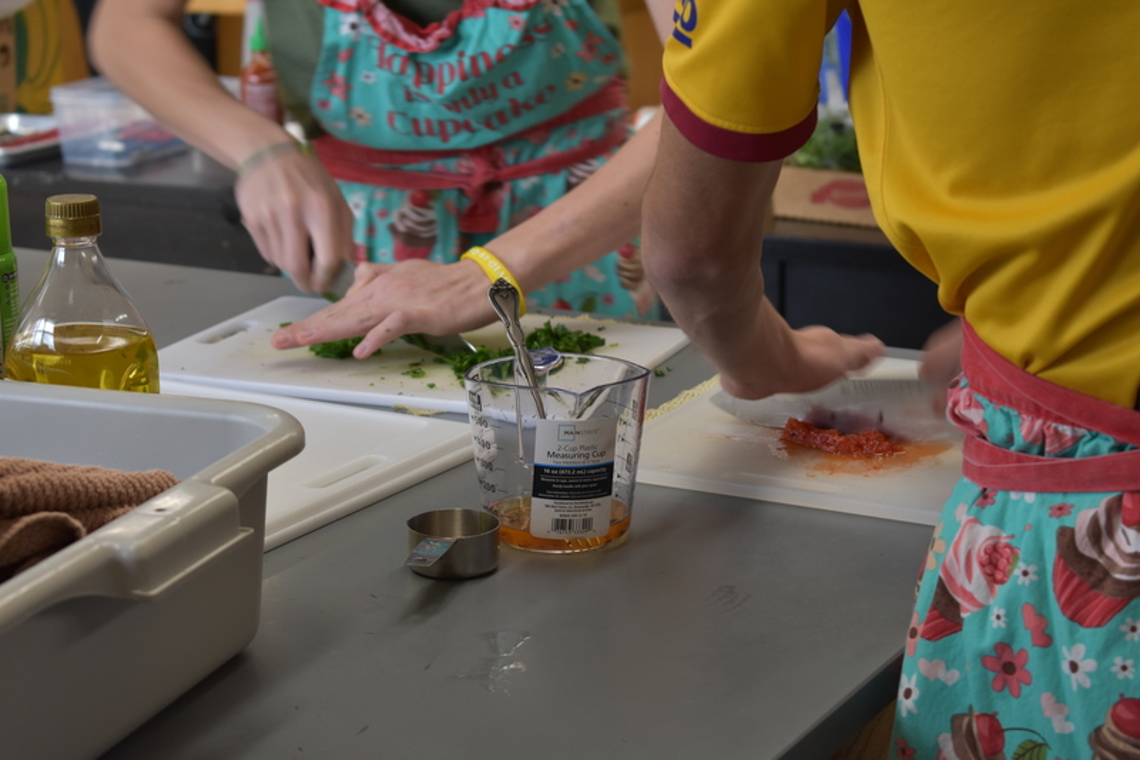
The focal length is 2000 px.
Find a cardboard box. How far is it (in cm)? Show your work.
Position in the image: (822, 206)
Edges: (773, 194), (874, 217)
Size in the image = sqrt((874 - 773)^2 + (217 - 194)^2) = 104 px
True size: about 15.1 cm
Distance from the camera = focal length * true size / size in the image = 2000 * 15.1 / 104 = 290.4 cm
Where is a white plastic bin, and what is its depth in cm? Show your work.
Position in the image: (107, 126)
Edges: (52, 103), (183, 150)
Size in the image = sqrt((183 - 52)^2 + (150 - 103)^2) = 139 px
True size: about 21.0 cm
Distance from the camera = focal length * true size / size in the image = 2000 * 21.0 / 139 = 302.2 cm
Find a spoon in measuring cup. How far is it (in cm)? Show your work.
Position in the image: (515, 334)
Edges: (496, 280), (543, 418)
Size in the image = sqrt((543 - 496)^2 + (418 - 280)^2) = 146 px
True size: about 10.1 cm
Distance from the camera = focal length * true size / size in the image = 2000 * 10.1 / 146 = 138.4 cm
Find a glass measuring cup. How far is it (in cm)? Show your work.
Position in the image: (557, 449)
Edges: (559, 552), (562, 355)
Size in the image = sqrt((562 - 559)^2 + (552 - 355)^2) = 197 px
True size: about 13.2 cm
Distance from the camera = focal length * true size / size in the image = 2000 * 13.2 / 197 = 134.0 cm
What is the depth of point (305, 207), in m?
1.751
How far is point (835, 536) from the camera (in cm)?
137.4
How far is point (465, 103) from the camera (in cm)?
195.8
